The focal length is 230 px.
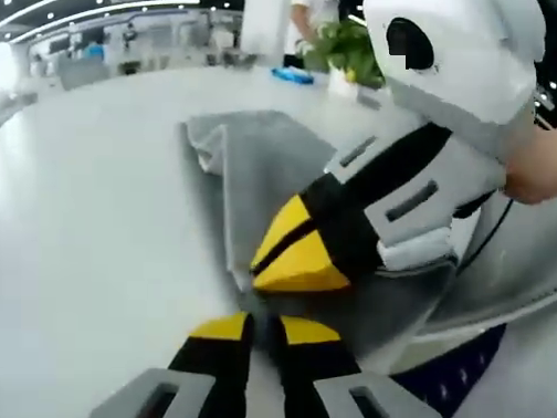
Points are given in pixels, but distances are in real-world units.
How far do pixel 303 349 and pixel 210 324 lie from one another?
0.04m

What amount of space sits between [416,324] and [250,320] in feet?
0.40

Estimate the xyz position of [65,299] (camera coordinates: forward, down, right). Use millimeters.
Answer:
(101, 60, -142)

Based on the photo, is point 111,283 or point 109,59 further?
point 109,59

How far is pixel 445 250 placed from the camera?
3.17 inches

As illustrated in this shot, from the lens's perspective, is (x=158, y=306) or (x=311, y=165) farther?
(x=311, y=165)

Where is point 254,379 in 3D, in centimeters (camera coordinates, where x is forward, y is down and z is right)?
(9.9, 8.9, -1.1)

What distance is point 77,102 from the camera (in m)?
0.45

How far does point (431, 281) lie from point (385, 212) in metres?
0.13

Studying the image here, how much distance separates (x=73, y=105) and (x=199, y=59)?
2.36 meters

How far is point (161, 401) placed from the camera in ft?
0.14

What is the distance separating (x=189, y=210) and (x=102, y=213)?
0.273 feet

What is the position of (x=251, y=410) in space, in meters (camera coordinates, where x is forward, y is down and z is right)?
(0.085, 0.101, -0.011)

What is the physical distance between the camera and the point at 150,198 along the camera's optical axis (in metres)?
0.19

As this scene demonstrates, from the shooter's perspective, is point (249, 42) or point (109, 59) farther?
point (249, 42)

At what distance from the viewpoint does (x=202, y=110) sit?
1.294 ft

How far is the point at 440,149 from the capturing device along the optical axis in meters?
0.08

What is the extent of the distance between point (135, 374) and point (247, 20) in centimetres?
443.4

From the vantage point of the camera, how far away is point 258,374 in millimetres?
103

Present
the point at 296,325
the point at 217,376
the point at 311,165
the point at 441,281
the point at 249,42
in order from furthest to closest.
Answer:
1. the point at 249,42
2. the point at 311,165
3. the point at 441,281
4. the point at 296,325
5. the point at 217,376

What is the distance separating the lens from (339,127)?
0.43m

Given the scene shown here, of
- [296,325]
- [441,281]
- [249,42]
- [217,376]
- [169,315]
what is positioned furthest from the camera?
[249,42]

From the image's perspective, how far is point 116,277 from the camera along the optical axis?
0.13 meters
